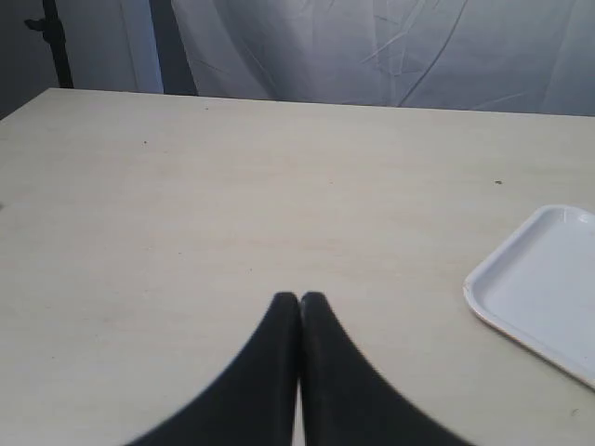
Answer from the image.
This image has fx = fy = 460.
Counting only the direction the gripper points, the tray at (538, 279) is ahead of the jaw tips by 0.224 meters.
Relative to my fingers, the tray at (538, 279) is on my right.
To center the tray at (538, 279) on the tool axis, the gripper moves 0.193 meters right and 0.116 meters down.
